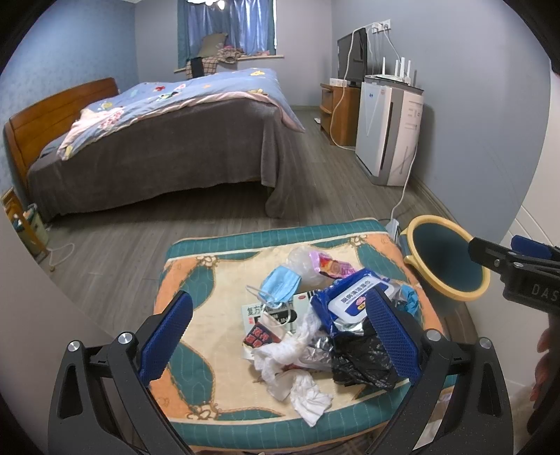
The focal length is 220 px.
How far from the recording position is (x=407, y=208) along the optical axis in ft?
3.169

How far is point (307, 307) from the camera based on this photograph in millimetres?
310

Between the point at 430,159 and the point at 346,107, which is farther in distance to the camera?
the point at 346,107

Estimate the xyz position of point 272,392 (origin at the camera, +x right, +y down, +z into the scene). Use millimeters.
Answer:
(-11, 227, 241)

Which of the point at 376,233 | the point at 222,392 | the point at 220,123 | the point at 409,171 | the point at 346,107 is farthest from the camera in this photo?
the point at 346,107

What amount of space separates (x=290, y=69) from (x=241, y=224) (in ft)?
9.264

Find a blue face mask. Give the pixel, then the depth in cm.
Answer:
[280,285], 33.3 cm

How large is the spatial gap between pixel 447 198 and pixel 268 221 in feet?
2.913

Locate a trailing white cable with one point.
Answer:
[402,196]

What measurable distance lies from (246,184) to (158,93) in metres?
1.401

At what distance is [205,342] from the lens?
0.994 feet

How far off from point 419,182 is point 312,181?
0.642 meters

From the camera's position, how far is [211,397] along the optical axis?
23.3 centimetres

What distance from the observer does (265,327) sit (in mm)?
279

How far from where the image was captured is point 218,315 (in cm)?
34.4

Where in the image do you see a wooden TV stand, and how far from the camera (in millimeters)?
(339, 112), 1437 millimeters

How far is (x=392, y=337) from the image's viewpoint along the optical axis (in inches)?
2.96

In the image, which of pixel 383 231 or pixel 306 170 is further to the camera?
pixel 306 170

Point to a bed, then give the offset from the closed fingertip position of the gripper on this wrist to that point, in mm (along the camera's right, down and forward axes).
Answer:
[157,139], offset (-518, -420, 613)

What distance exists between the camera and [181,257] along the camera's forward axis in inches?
17.06

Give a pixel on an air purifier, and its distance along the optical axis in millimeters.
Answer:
(389, 137), 941 millimeters

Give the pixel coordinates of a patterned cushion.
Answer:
[196, 300]

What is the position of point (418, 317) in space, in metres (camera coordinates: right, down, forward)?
(0.246, 0.155, 0.306)
